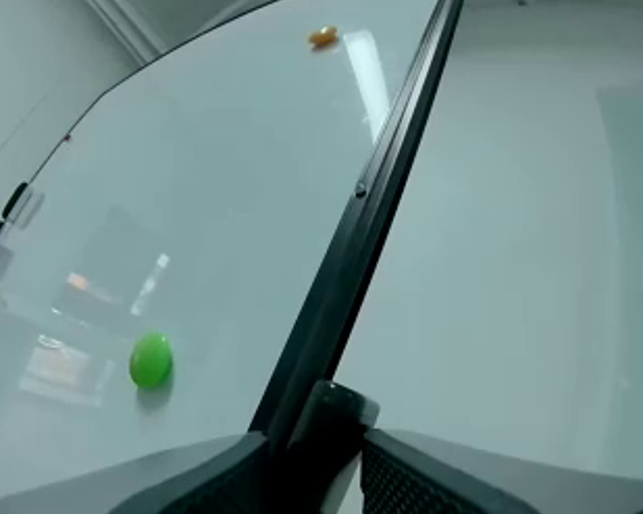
Q: From the camera, how far is the spot at (548, 213)? Reply in plain English.
A: The distance between the camera and the spot at (548, 213) comes out to 75.0cm.
Q: From the camera, how far is the spot at (219, 1)? Reply in plain English.
A: The distance between the camera and the spot at (219, 1) comes out to 202.5cm.
Q: From the camera, how far is the spot at (46, 105)? Reply in plain English.
A: The distance between the camera and the spot at (46, 105) comes out to 171.5cm.
Q: From the camera, how far is the spot at (367, 350)? Reply in plain English.
A: The distance between the camera and the spot at (367, 350) comes out to 79.0cm.
Q: From the camera, how far is the spot at (508, 367)? Reply in plain English.
A: The distance between the camera and the spot at (508, 367) comes out to 61.4cm.
Q: From the camera, how far is the spot at (421, 267)? Reply in plain English.
A: The distance between the camera and the spot at (421, 267) comes out to 85.4cm.
Q: What distance is the spot at (32, 130) from the camera at? Reply in plain English.
A: The estimated depth of the spot at (32, 130) from the camera is 166.6cm.
Q: what's the real distance the spot at (219, 1) to the spot at (548, 213)
Reply in plain English.
A: The direct distance between the spot at (219, 1) and the spot at (548, 213) works out to 265.1cm.
